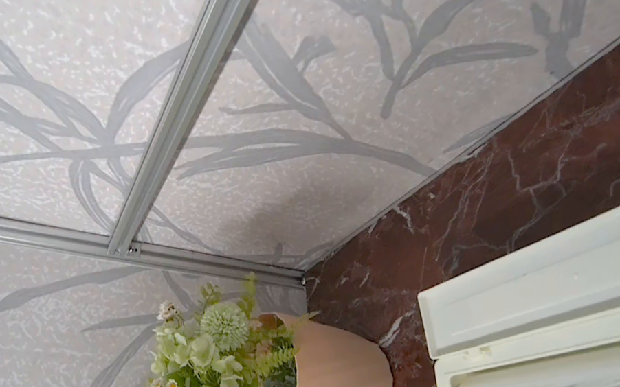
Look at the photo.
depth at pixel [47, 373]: 683 mm.
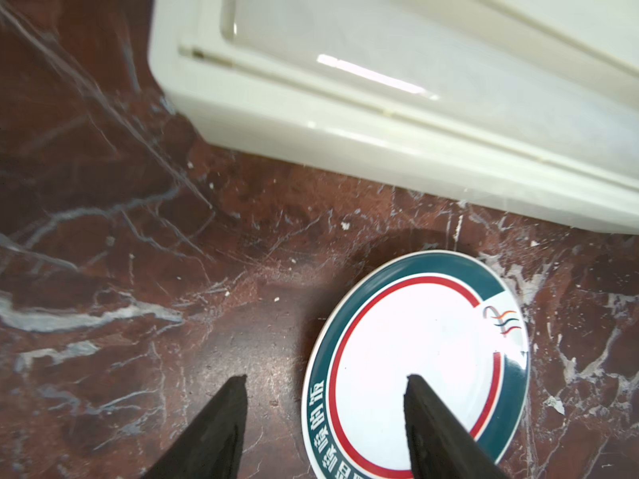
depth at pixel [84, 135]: 144 mm.
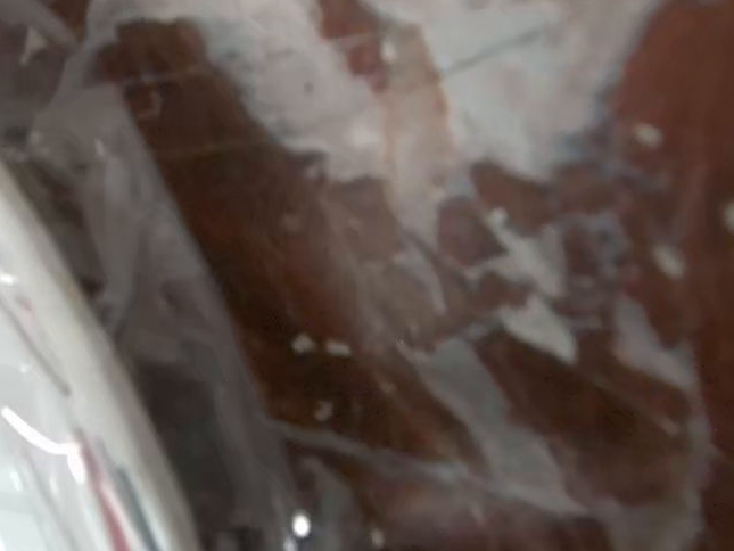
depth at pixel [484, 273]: 69 mm.
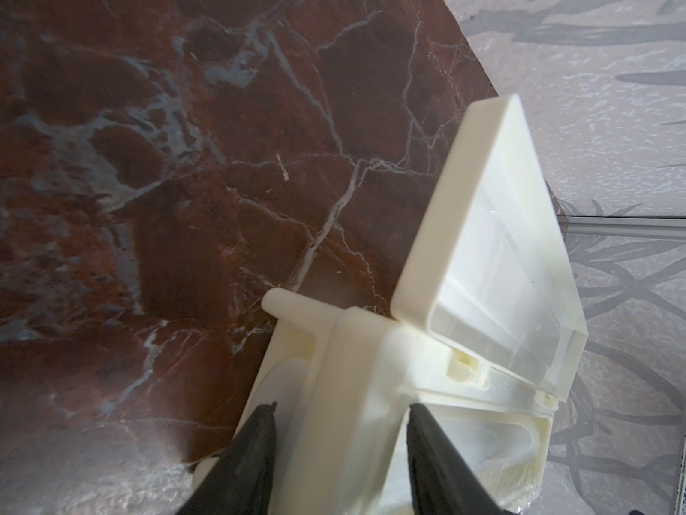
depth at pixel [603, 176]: 475 mm.
